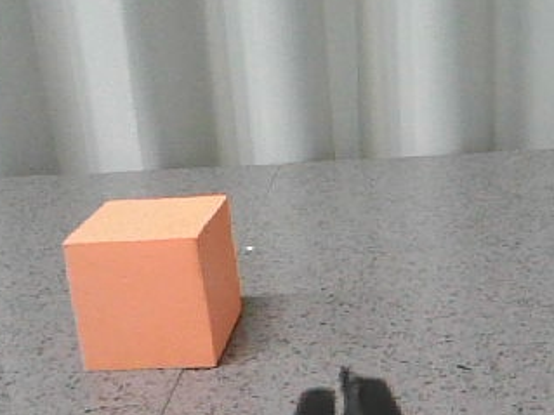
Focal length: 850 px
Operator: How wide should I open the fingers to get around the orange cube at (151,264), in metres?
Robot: ~0.080 metres
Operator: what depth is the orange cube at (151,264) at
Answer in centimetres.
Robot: ~36.9 centimetres
